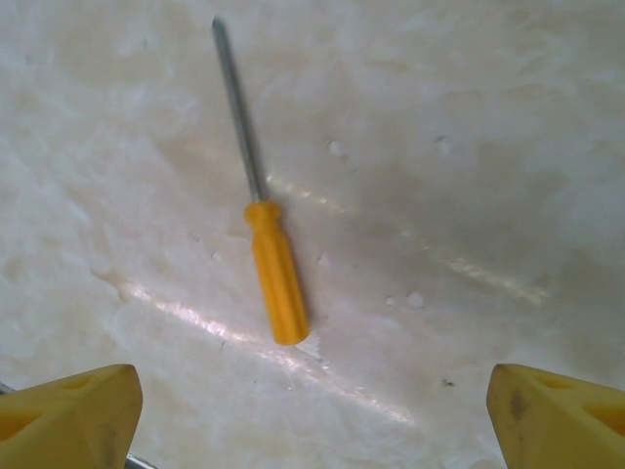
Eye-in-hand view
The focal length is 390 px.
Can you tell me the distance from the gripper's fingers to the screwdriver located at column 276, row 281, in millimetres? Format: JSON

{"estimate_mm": 88}

